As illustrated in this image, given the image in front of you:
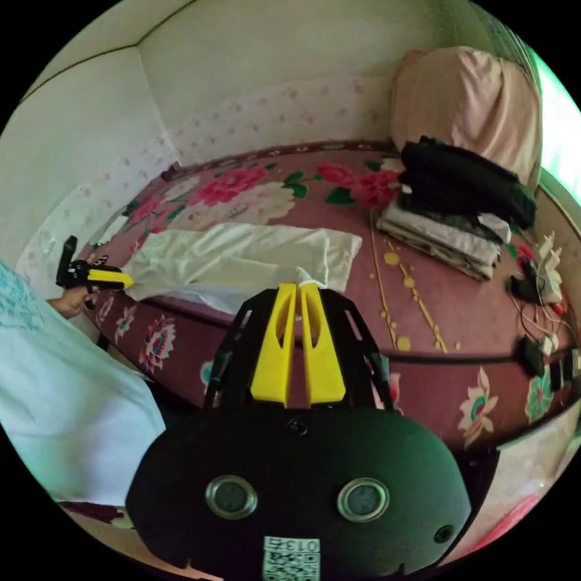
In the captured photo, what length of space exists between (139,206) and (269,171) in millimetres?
1645

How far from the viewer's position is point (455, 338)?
0.353 metres

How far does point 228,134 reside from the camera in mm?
1598

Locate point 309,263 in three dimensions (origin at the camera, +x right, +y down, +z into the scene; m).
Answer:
(0.059, -0.084, 0.569)

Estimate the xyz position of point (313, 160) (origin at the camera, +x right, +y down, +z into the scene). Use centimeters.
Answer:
(16.9, -98.1, 120.6)

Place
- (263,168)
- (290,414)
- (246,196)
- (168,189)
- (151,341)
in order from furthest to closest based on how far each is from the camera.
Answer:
1. (168,189)
2. (263,168)
3. (246,196)
4. (151,341)
5. (290,414)

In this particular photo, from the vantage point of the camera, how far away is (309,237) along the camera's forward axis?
0.639 metres

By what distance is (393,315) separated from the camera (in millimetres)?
433

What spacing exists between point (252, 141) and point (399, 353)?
2267 mm

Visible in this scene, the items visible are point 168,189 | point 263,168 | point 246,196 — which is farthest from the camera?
point 168,189

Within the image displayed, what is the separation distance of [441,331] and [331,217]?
0.575 metres

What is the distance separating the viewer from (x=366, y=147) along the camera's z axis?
125.8 cm

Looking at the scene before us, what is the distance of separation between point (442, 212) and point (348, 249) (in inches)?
12.81

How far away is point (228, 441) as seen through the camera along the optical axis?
0.042 metres

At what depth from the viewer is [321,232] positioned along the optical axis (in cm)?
64.1

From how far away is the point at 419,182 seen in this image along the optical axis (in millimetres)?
410

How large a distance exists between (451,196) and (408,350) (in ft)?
1.478

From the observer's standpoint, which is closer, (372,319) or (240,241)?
(372,319)

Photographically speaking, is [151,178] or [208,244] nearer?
[208,244]

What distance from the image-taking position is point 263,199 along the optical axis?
36.42 inches

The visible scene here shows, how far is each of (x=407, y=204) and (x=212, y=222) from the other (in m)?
0.877

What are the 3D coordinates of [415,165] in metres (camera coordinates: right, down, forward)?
(0.357, -0.361, 0.390)

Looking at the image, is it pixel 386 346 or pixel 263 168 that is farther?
pixel 263 168
